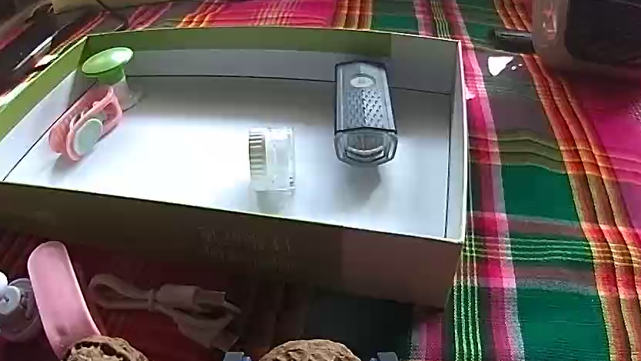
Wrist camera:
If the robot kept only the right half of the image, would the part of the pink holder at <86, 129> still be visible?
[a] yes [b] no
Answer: b
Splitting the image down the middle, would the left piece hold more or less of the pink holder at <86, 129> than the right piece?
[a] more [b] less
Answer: a
